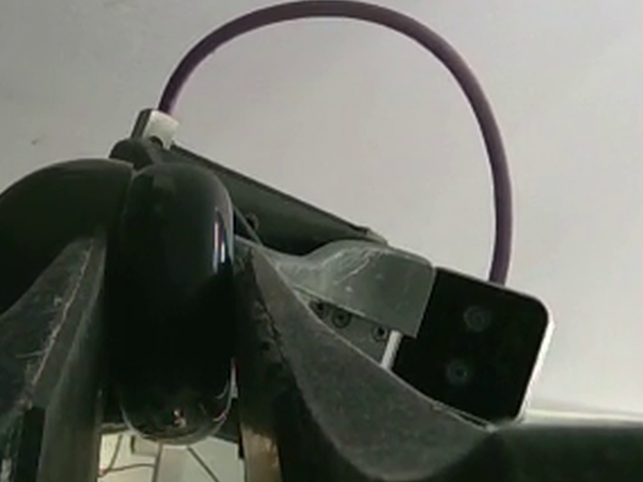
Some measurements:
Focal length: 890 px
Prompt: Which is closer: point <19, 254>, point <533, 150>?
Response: Point <19, 254>.

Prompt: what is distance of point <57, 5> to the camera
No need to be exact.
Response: About 71 cm.

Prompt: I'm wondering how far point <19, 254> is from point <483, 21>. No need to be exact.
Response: About 70 cm.

